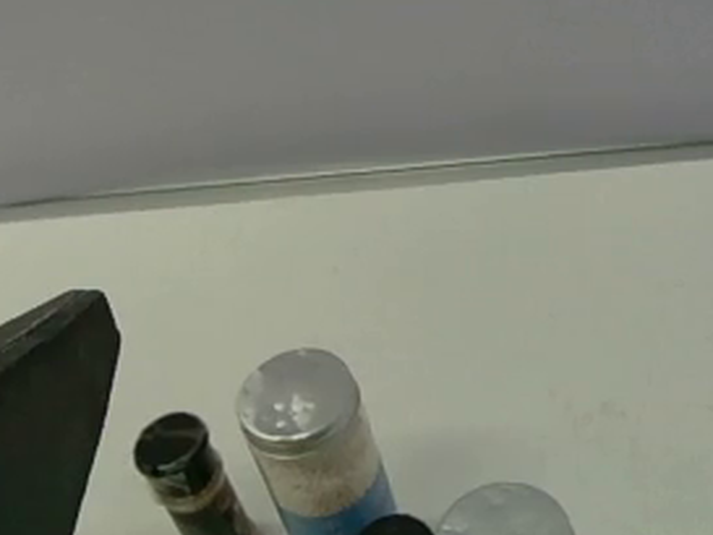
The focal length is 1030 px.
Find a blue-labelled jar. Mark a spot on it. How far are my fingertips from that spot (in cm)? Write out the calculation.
Where the fingertips would meet: pixel (414, 312), depth ≈ 14.9 cm
Blue-labelled jar: pixel (304, 421), depth ≈ 47.6 cm
Ahead = object depth - fingertip depth = 47.6 - 14.9 = 32.7 cm
Right of the fingertips ≈ -5.1 cm
Down from the fingertips ≈ 9.6 cm
Straight-line distance = √(ahead² + right² + down²) = √(32.7² + (-5.1)² + 9.6²) = 34.5 cm
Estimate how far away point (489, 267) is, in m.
0.747
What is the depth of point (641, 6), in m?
0.768
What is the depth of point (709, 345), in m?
0.656
